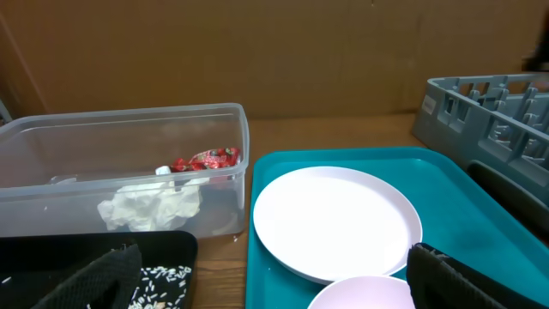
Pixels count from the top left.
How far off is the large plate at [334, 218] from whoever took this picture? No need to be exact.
339 mm
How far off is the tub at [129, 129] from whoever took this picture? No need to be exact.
414 mm
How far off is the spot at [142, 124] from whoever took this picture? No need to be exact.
412 mm
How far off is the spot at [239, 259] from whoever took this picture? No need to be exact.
299 mm
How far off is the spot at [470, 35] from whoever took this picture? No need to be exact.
553 mm
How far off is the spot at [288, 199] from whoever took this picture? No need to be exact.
365 mm
